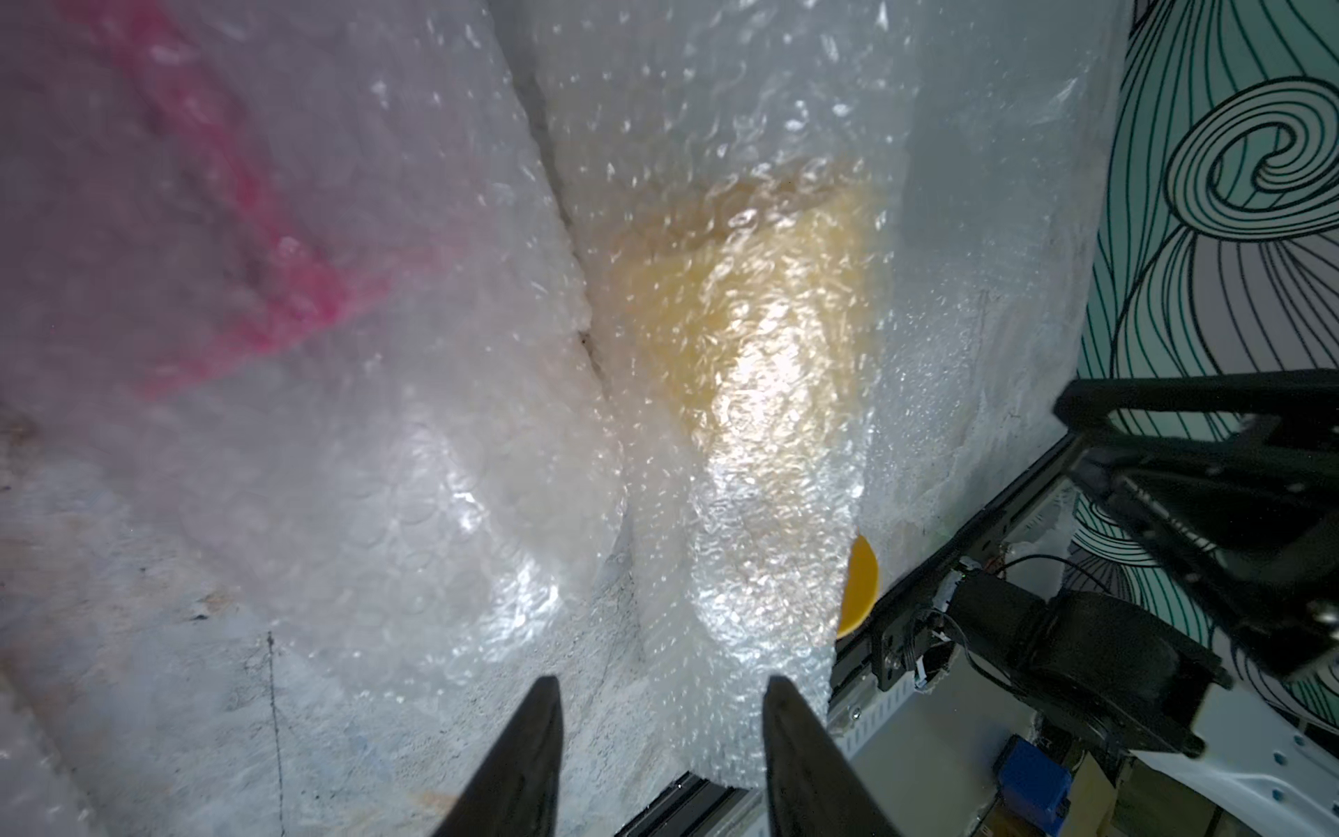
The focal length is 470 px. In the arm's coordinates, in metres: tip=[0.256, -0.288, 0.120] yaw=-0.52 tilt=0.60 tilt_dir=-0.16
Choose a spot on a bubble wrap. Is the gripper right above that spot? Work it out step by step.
Bubble wrap: at (295, 312)
Where the gripper would land: (584, 587)
Offset right in the image ≈ -0.051 m
Offset up in the image ≈ 0.071 m
Image right, in the arm's axes = (cos(yaw), sin(yaw)) = (cos(-0.52), sin(-0.52)) = (0.868, -0.497)
Image up, in the arm's axes = (-sin(yaw), cos(yaw)) = (0.497, 0.868)
Move = offset right × image right + offset up × image up = -0.051 × (0.868, -0.497) + 0.071 × (0.497, 0.868) = (-0.009, 0.087) m
New position = tip + move = (0.256, -0.288) + (-0.009, 0.087) = (0.247, -0.201) m
Distance to move = √((-0.009)² + 0.087²) = 0.087 m
Lined up (within 0.02 m)? 0.087 ≥ 0.02, so no
